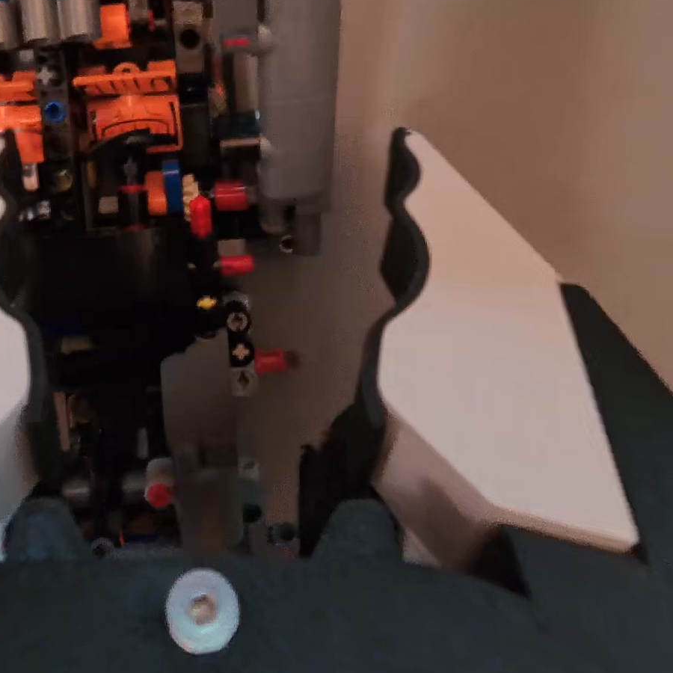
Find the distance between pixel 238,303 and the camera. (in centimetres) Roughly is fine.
15 cm
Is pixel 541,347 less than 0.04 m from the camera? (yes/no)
no
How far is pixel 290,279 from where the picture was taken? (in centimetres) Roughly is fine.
18 cm
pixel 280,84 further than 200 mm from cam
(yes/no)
no
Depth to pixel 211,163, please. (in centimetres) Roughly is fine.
14 cm
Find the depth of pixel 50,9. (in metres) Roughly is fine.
0.09 m
